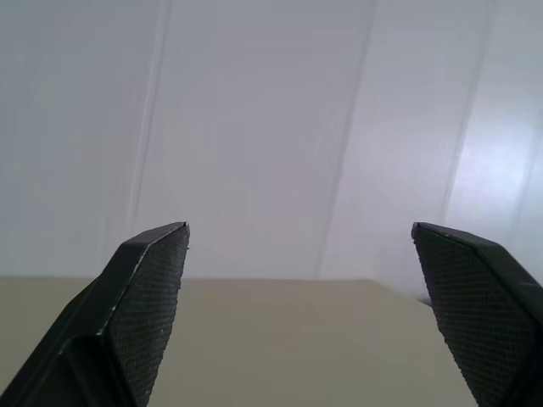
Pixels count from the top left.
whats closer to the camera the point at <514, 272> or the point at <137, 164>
The point at <514, 272>
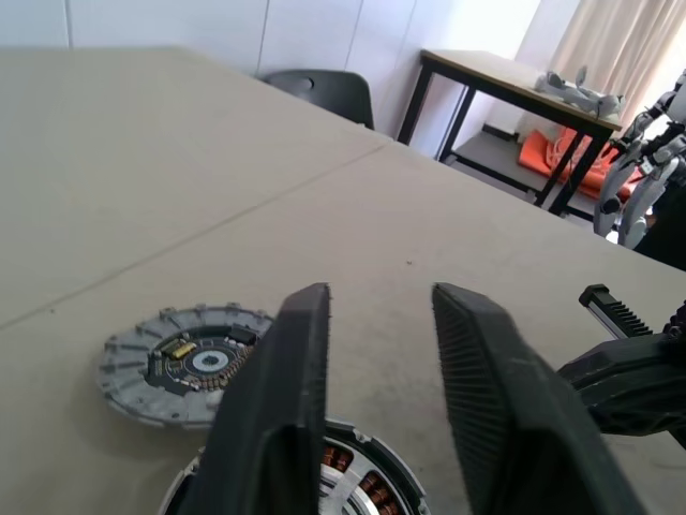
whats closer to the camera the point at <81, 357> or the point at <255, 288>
The point at <81, 357>
